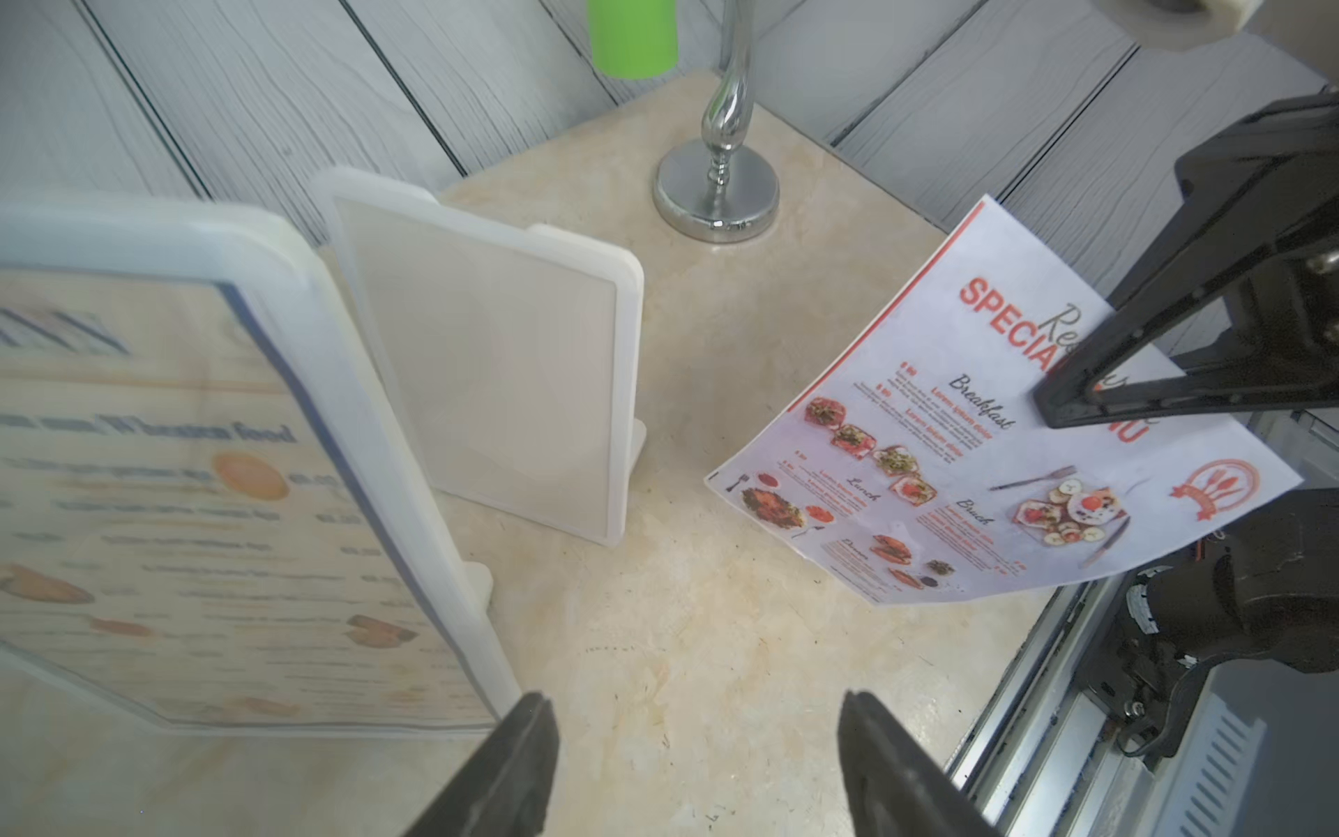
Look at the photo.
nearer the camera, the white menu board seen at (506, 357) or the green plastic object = The white menu board
